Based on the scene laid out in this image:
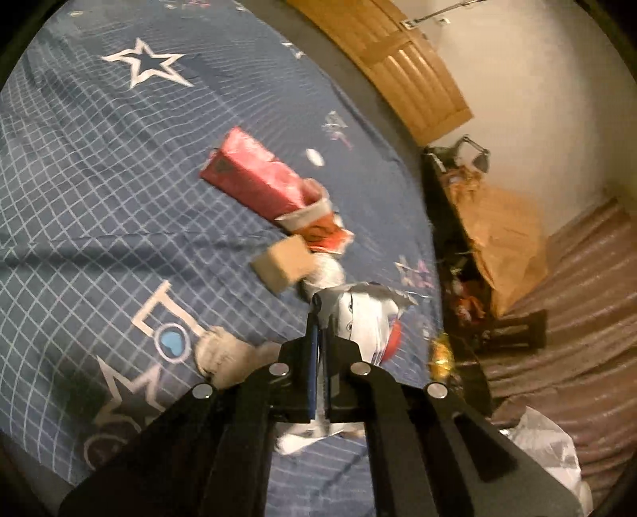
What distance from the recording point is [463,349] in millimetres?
1111

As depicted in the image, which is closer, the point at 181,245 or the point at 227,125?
the point at 181,245

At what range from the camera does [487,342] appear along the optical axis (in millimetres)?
1335

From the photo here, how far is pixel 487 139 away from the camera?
1424mm

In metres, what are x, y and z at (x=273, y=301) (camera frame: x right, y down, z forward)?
(-0.036, 0.029, 0.183)

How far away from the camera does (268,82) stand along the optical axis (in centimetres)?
34.7

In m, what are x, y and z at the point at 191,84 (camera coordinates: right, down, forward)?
(-0.154, -0.211, 0.201)

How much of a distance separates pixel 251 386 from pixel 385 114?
1.410 meters

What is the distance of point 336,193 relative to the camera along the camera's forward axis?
37.2 centimetres

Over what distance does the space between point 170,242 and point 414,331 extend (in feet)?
1.289

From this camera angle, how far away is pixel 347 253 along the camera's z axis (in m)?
0.332

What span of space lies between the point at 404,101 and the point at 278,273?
69.93 inches

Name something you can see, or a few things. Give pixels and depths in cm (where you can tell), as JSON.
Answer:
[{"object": "crinkled silver-and-white foil wrapper", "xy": [368, 317]}, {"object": "crumpled tissue", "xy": [222, 354]}, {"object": "red carton", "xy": [255, 175]}, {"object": "tan sponge block", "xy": [284, 262], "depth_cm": 16.2}]

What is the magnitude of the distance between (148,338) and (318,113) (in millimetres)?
504

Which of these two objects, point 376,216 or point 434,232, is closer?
point 376,216

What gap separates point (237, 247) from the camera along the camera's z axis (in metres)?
0.187

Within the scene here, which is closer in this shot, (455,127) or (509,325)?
(509,325)

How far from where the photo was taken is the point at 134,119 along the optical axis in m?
0.139
